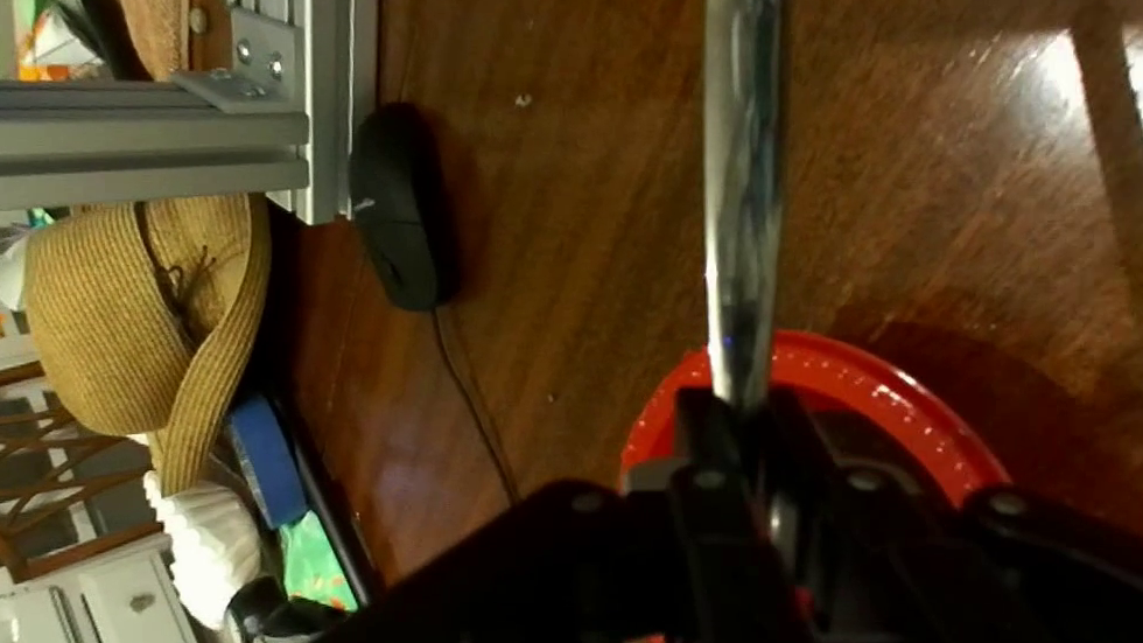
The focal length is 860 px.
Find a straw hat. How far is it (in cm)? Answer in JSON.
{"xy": [148, 271], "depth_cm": 55.3}
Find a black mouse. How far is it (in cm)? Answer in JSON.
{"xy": [402, 221], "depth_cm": 41.7}
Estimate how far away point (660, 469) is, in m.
0.140
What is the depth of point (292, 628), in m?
0.609
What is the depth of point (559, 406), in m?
0.397
